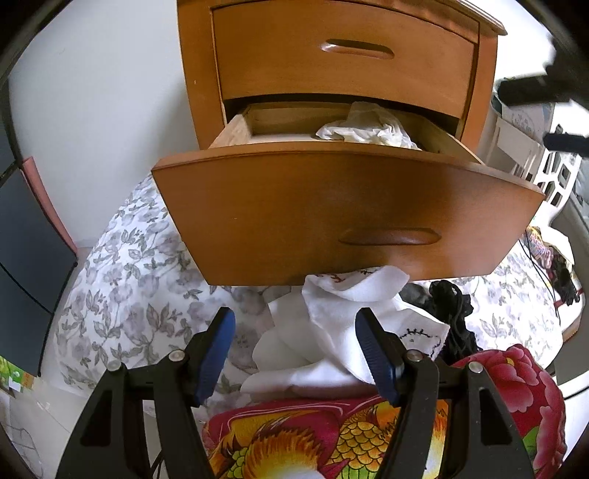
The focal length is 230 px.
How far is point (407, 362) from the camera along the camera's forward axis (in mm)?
69

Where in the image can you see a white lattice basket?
(555,177)

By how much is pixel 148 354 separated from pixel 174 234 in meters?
0.279

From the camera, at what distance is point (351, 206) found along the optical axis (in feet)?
0.521

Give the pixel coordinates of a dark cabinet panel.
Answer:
[26, 258]

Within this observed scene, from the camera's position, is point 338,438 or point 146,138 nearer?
point 338,438

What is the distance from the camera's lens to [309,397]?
0.161 m

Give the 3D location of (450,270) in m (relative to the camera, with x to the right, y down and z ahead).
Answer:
(0.185, 0.020, 0.219)

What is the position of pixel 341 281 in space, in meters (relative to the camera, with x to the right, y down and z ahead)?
(0.040, 0.024, 0.186)

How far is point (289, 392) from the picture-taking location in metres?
0.171

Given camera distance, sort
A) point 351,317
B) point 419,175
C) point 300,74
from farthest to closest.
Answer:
point 300,74 → point 351,317 → point 419,175

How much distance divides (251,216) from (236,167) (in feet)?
0.139

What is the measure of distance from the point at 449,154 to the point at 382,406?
381 mm

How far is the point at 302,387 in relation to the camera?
16.0 cm

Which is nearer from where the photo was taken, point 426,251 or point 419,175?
point 419,175

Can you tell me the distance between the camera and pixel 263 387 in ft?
0.611

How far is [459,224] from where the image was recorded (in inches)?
6.53

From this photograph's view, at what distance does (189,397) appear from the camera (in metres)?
0.059

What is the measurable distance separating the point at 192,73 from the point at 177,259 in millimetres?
346
